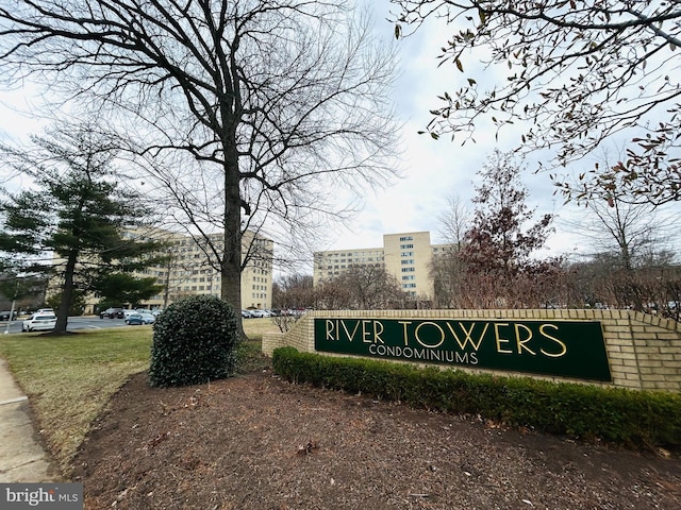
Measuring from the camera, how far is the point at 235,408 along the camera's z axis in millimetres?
3959

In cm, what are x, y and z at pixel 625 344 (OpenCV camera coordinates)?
(324, 102, 331)

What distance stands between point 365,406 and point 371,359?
1.21 metres

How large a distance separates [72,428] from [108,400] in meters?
0.98

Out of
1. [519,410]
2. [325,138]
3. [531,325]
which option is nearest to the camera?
[519,410]

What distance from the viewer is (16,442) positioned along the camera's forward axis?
3662 millimetres

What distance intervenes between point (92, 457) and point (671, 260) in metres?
23.8

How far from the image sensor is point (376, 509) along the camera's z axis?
2.03m

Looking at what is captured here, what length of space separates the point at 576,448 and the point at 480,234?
28.0ft

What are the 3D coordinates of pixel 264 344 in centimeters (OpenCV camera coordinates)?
(-216, 256, 826)

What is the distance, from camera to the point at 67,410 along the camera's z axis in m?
4.46

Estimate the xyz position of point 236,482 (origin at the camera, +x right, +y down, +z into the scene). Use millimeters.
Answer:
(-866, 1905, 2424)

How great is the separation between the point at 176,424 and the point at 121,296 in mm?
17575

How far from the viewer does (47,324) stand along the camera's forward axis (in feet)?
61.7

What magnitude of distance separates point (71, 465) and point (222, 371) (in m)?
2.54

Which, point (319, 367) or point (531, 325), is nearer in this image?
point (531, 325)

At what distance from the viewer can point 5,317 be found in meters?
35.8

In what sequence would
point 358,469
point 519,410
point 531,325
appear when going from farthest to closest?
point 531,325 > point 519,410 > point 358,469

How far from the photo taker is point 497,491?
85.1 inches

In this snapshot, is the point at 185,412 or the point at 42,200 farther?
the point at 42,200

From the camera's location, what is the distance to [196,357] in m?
5.22

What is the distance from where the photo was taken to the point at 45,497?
2.50 metres

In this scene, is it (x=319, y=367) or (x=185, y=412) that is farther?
(x=319, y=367)
